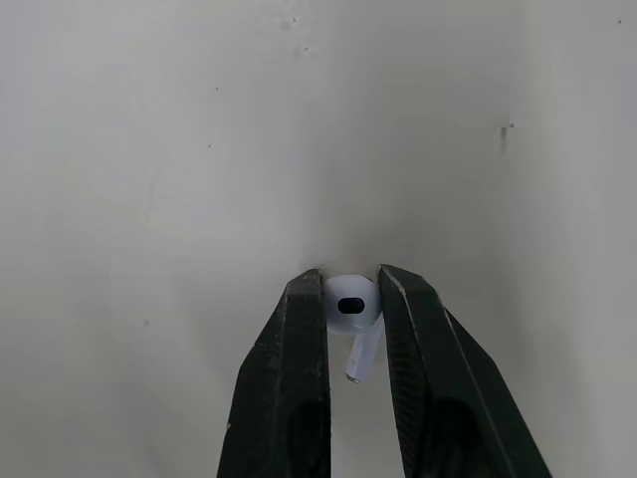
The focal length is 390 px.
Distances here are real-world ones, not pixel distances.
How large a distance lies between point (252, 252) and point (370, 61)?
58 millimetres

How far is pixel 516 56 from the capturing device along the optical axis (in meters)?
0.10

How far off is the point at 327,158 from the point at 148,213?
0.05m

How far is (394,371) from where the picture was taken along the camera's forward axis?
0.07 meters

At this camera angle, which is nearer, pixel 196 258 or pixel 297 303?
pixel 297 303

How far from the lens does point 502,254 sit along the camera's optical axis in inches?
4.36

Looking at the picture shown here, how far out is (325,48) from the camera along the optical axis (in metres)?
0.09

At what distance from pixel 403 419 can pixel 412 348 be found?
13 mm

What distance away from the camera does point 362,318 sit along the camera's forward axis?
95 mm

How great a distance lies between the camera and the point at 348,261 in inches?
4.34

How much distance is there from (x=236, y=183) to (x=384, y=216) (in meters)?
0.04

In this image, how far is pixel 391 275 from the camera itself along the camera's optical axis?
0.289 ft

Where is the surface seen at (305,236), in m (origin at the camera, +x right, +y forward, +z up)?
(-0.004, 0.107, 0.001)

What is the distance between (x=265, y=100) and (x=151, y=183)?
0.123 ft

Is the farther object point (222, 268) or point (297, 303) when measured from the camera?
point (222, 268)

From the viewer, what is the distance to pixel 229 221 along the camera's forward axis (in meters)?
0.10

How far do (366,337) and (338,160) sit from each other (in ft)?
0.15

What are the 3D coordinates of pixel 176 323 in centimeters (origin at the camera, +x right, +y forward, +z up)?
(-4.2, 11.2, -2.4)

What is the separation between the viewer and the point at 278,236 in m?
0.11

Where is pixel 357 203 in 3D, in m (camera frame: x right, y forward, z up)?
(0.010, 0.105, 0.010)
